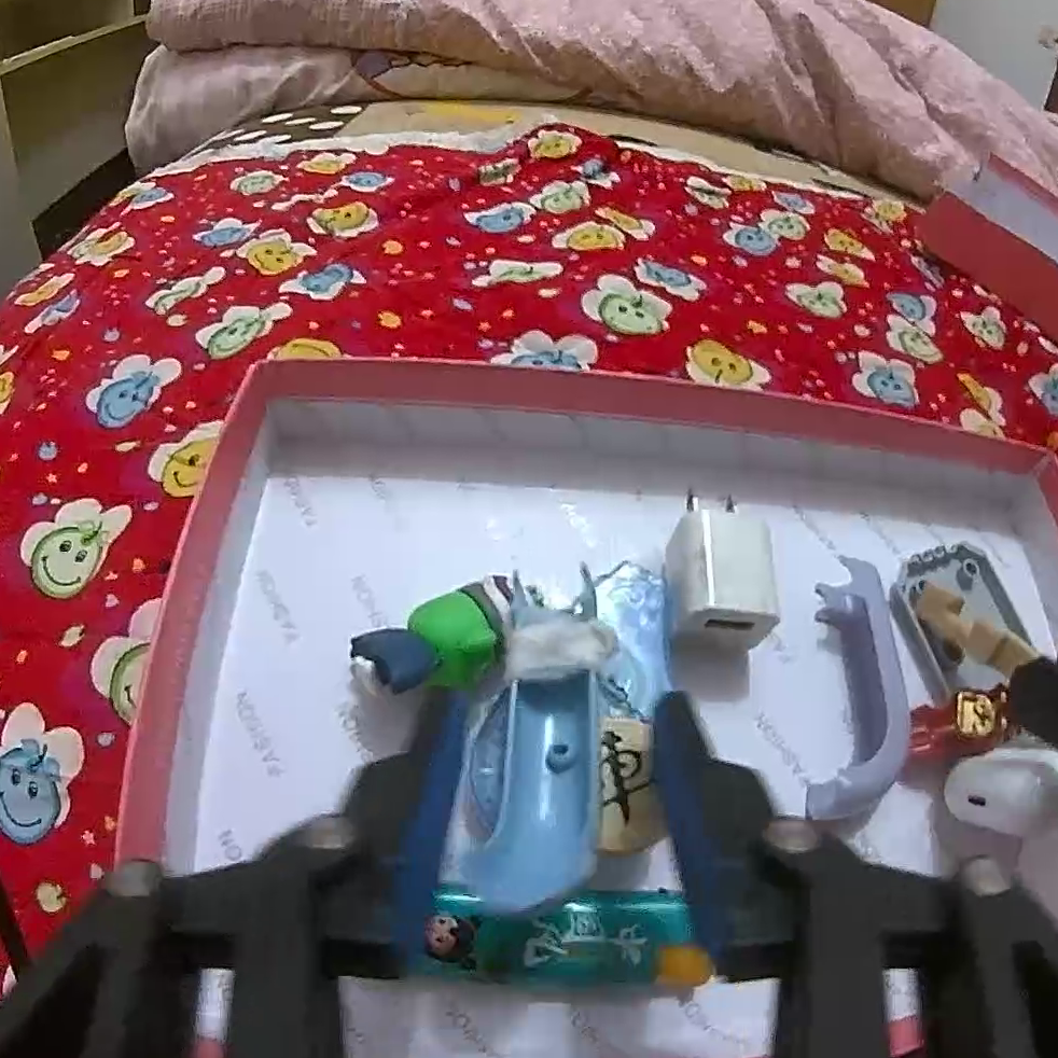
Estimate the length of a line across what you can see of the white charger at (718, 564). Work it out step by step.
Actual span ≈ 3.6 cm
Edges: (713, 509), (728, 648)
Apparent span = √((728 - 713)² + (648 - 509)²) = 140 px
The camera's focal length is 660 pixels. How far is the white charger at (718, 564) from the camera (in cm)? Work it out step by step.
Distance = focal length · actual span / apparent span = 660 · 3.6 / 140 = 17.0 cm
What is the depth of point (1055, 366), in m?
0.300
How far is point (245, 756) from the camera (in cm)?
14.2
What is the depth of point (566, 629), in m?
0.135
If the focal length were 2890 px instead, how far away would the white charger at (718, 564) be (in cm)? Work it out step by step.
Distance = focal length · actual span / apparent span = 2890 · 3.6 / 140 = 74.3 cm
